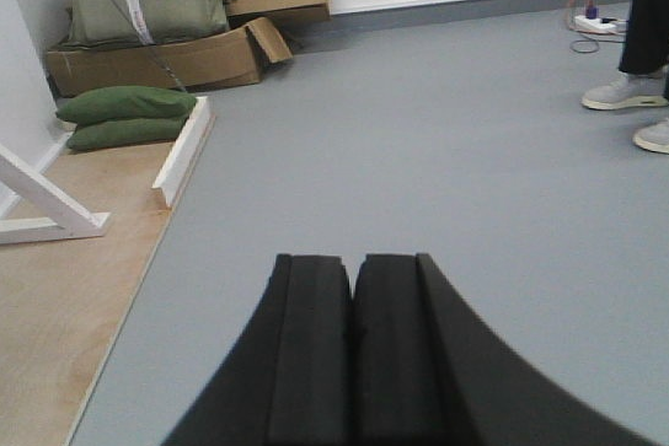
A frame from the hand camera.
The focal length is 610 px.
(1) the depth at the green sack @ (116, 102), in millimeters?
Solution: 2181
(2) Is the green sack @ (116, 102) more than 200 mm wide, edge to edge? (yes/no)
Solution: no
